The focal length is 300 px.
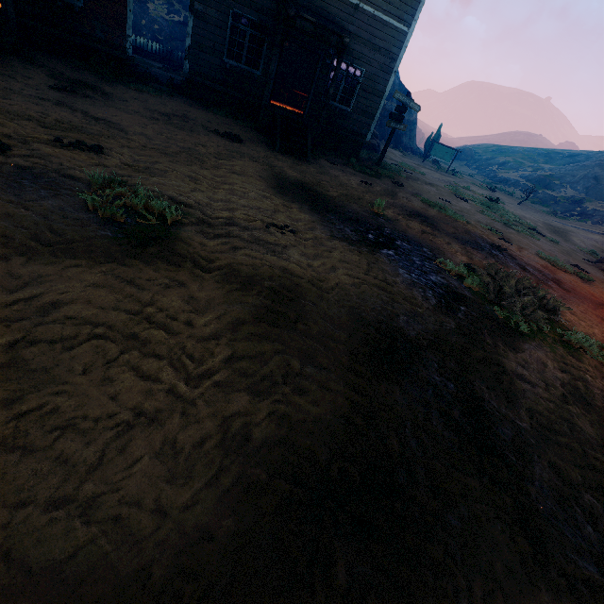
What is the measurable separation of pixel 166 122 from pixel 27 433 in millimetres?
9116

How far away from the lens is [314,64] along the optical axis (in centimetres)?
1723

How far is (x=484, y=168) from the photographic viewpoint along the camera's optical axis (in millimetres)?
49531

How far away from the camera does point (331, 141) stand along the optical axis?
13852 millimetres

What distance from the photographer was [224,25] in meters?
10.8

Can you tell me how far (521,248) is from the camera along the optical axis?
424 inches

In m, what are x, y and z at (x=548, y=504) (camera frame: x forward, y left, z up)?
(2.38, -1.94, -1.59)

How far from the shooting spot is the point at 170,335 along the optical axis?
2.46 metres

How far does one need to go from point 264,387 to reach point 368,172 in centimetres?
1263

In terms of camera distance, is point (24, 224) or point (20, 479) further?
point (24, 224)

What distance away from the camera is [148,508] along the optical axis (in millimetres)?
1555

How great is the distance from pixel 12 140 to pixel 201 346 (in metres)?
4.61

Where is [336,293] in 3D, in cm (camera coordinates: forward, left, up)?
(377, -43, 10)

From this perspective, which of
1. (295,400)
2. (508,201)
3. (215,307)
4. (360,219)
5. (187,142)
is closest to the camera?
(295,400)

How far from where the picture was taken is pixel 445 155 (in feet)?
99.3

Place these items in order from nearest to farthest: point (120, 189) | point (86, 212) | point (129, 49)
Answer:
1. point (86, 212)
2. point (120, 189)
3. point (129, 49)

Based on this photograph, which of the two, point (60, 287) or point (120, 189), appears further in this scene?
point (120, 189)

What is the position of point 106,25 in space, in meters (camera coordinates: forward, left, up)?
(9.82, 6.37, 9.01)

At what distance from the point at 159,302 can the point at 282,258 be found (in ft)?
5.91

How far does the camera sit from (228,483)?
5.78ft

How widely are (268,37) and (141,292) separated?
12897 mm

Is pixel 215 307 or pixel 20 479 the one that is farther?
pixel 215 307

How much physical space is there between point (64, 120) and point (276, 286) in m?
5.86
